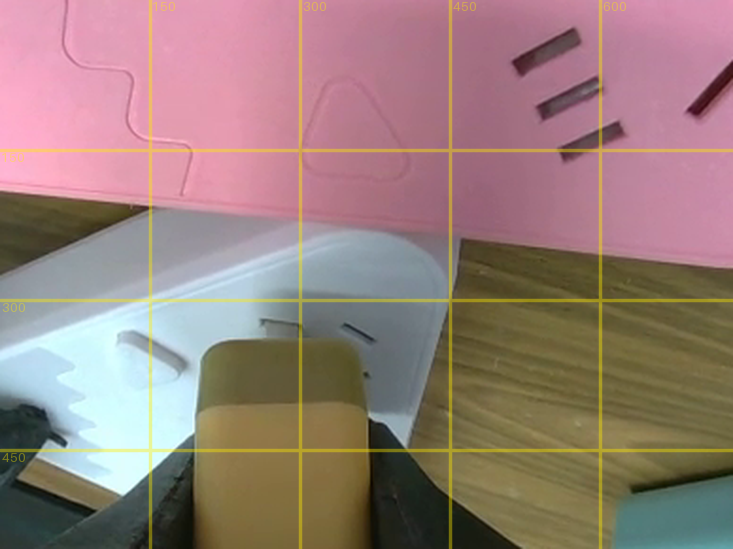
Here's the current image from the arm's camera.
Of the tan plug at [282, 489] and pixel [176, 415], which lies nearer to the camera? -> tan plug at [282, 489]
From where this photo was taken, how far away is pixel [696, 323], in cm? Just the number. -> 14.6
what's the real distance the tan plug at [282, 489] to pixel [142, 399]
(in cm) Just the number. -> 6.3
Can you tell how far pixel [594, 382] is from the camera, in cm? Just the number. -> 16.6
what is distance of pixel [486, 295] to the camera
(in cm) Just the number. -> 15.7
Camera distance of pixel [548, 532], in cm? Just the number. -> 21.8
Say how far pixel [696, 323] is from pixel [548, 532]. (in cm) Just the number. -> 9.8
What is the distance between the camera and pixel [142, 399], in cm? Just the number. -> 15.6
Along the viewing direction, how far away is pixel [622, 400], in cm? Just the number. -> 16.8
